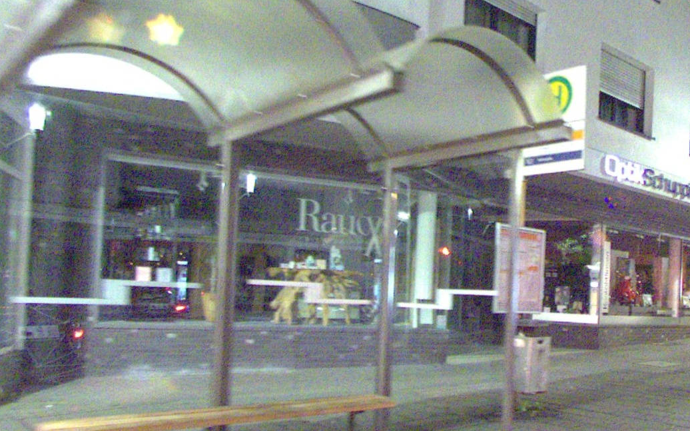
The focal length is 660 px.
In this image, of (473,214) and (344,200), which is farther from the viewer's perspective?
(344,200)

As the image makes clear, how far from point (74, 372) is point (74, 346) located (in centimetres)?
30

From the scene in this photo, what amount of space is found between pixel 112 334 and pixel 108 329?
8cm

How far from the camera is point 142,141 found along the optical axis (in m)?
8.79

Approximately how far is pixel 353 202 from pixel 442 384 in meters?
7.80

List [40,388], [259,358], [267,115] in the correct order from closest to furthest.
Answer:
1. [267,115]
2. [40,388]
3. [259,358]

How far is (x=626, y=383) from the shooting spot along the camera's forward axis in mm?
8346

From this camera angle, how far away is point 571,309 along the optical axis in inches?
526

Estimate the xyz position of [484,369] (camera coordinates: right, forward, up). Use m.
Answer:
(2.05, 9.44, -2.17)

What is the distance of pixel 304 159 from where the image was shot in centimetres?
950

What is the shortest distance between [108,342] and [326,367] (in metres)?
2.87

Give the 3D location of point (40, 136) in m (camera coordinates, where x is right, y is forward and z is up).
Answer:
(-3.48, 7.92, 0.86)

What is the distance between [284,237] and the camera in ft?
56.3

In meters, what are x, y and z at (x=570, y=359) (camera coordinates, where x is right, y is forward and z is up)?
(3.75, 10.64, -2.30)

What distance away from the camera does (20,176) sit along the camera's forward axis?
7.68 metres

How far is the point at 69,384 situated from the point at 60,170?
93.3 inches

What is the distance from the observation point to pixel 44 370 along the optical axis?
7650mm

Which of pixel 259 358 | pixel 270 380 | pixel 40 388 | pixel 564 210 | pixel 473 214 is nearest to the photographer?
pixel 40 388

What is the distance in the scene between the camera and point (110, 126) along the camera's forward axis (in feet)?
28.2

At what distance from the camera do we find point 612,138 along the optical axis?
43.4 feet

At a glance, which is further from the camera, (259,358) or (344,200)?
(344,200)

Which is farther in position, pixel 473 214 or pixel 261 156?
pixel 473 214

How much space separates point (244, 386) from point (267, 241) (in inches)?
396
